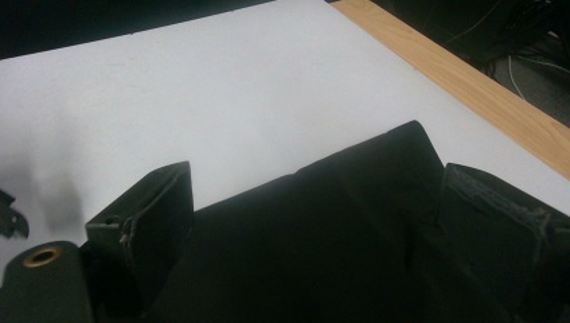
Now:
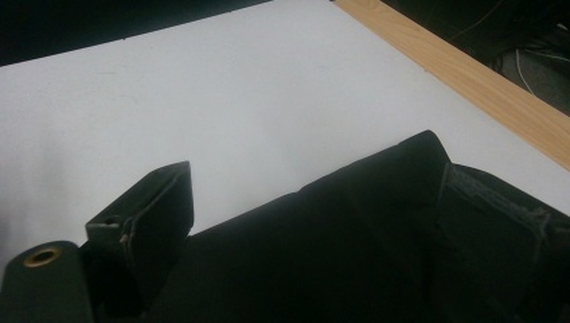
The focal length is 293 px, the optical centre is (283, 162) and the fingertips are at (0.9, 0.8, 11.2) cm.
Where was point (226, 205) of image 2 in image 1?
[227, 184]
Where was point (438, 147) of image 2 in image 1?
[424, 137]
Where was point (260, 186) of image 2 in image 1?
[258, 168]
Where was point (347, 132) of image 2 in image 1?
[340, 122]
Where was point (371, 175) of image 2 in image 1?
[361, 160]
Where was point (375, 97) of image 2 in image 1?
[367, 91]
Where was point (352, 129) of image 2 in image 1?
[345, 120]
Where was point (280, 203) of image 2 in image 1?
[277, 185]
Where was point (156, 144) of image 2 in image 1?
[163, 130]
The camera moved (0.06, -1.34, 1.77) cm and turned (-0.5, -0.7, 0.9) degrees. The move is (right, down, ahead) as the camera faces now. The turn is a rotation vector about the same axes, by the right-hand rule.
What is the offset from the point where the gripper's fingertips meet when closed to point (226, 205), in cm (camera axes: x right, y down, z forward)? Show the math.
In image 1: (227, 184)
Lens distortion: small
Corrected for the turn = (227, 184) rotated by (0.5, 0.7, -0.9) degrees = (231, 182)
Shift in y = 182 − 205 = -23 px
Pixels from centre = 182 − 162 = 20 px
Depth = (focal length × move down − pixels from centre × move ahead) / shift = (293 × (-1.34) − 20 × 1.77) / (-23) = (-392.62 − 35.4) / (-23) = -428.02 / (-23) = 18.6 cm
Right of the camera = (x − centre x) × depth / focal length = (226 − 283) × 18.6 / 293 = -3.6 cm
Down from the camera = (y − centre y) × depth / focal length = (205 − 162) × 18.6 / 293 = 2.7 cm
From the fingertips = (right, down, depth) − fingertips = (-3.6, 2.7, 18.6) − (0.9, 0.8, 11.2) = (-4.5, 1.9, 7.4) cm
Is that point where the fingertips would close? no
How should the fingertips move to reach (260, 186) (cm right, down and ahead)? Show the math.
In image 1: (258, 168)
Lens distortion: small
Corrected for the turn = (258, 168) rotated by (0.5, 0.7, -0.9) degrees = (262, 166)
Shift in y = 166 − 186 = -20 px
Pixels from centre = 166 − 162 = 4 px
Depth = (focal length × move down − pixels from centre × move ahead) / shift = (293 × (-1.34) − 4 × 1.77) / (-20) = (-392.62 − 7.08) / (-20) = -399.7 / (-20) = 20.0 cm
Right of the camera = (x − centre x) × depth / focal length = (260 − 283) × 20.0 / 293 = -1.6 cm
Down from the camera = (y − centre y) × depth / focal length = (186 − 162) × 20.0 / 293 = 1.6 cm
From the fingertips = (right, down, depth) − fingertips = (-1.6, 1.6, 20.0) − (0.9, 0.8, 11.2) = (-2.5, 0.8, 8.8) cm
Is that point where the fingertips would close? no
